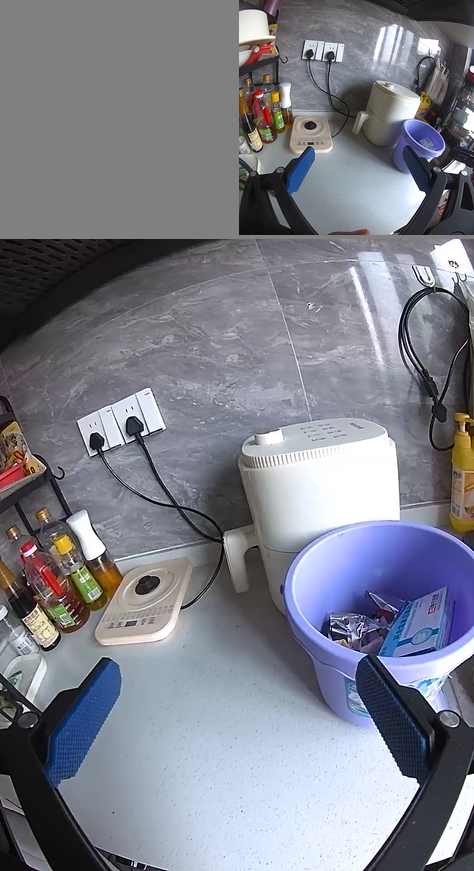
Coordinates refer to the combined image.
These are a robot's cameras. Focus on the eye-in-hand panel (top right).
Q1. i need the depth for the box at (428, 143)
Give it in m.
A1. About 0.371 meters.

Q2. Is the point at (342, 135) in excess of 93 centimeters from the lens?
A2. no

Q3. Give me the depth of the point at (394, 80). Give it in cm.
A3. Roughly 58.7 centimeters from the viewpoint.

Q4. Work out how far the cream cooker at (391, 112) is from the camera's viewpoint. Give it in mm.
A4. Looks like 398 millimeters.

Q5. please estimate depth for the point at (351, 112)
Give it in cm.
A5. About 62.0 centimeters.

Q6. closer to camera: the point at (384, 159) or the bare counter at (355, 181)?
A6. The nearer one is the bare counter at (355, 181).

